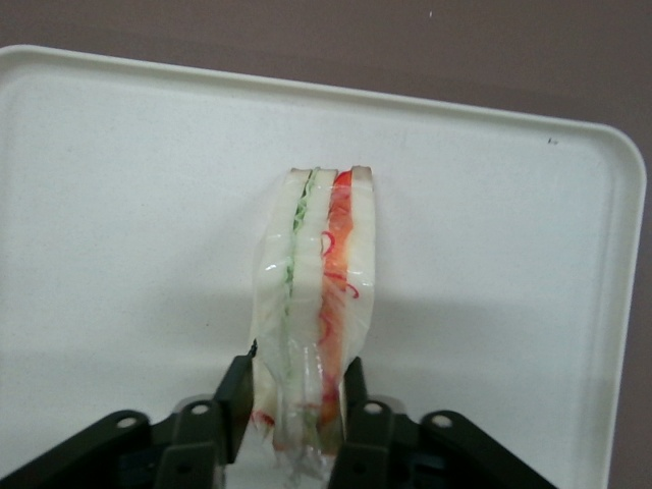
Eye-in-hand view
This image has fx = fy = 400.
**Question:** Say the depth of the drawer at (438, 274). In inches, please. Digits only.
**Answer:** not in the image

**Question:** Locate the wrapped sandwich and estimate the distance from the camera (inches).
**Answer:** (316, 275), 5.9in

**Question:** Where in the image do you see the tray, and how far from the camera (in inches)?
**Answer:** (132, 183), 8.5in

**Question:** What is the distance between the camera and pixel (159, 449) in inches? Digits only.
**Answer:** 4.1

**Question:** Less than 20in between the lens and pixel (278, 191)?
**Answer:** yes

